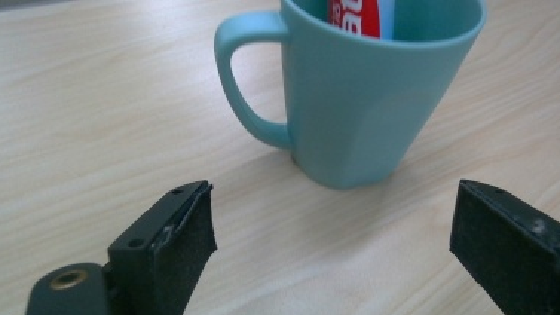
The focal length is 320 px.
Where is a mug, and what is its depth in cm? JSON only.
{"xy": [372, 95], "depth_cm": 13.0}
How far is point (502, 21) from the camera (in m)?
0.346
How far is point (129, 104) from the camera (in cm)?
22.7
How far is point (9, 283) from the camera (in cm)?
15.1
